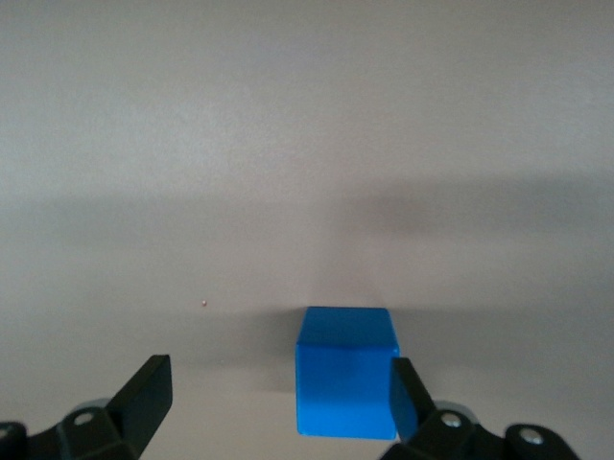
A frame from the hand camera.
- Estimate the distance from the camera to pixel (541, 272). Give it in cm. Tell me briefly.
- 20 centimetres.
- camera distance: pixel (124, 337) less than pixel (511, 64)?
- No.
- Pixel (581, 278) is how far from the camera? Give it in cm. Tell me briefly.
- Estimated at 20 centimetres.
- How far is it from pixel (339, 80) over to pixel (541, 272)? Give it in cm. Tell me briefly.
- About 15 centimetres apart.
- Looking at this photo, what's the depth of pixel (309, 119)? Give it in cm. Tell me briefly.
- 20 centimetres or so.
